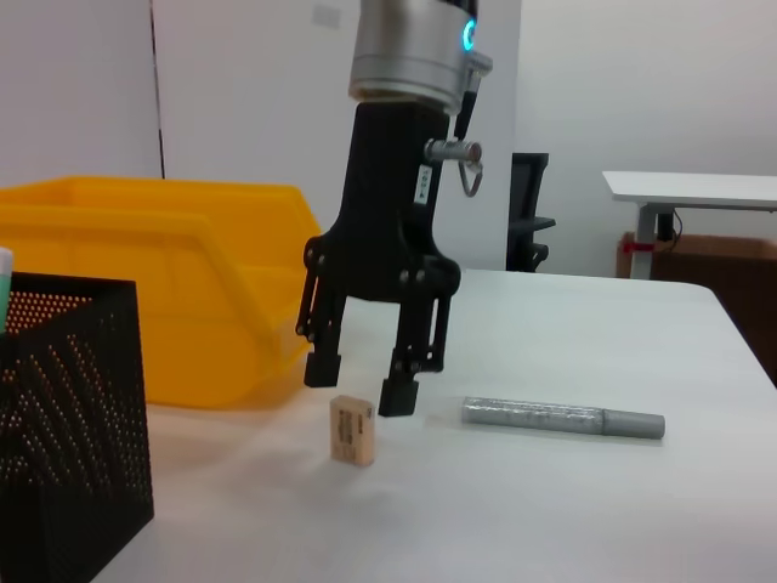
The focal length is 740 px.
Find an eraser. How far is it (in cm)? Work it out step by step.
Pixel: (353, 430)
Endpoints: (352, 397), (352, 464)
Size in pixels = 464 − 397 = 67 px
Actual size ≈ 3.6 cm
Depth = focal length × actual size / size in pixels = 740 × 3.6 / 67 = 39.8 cm
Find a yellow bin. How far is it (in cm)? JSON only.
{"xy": [183, 286], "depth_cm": 41.7}
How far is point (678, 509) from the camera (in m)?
0.35
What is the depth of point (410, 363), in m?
0.33
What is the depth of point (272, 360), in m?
0.42
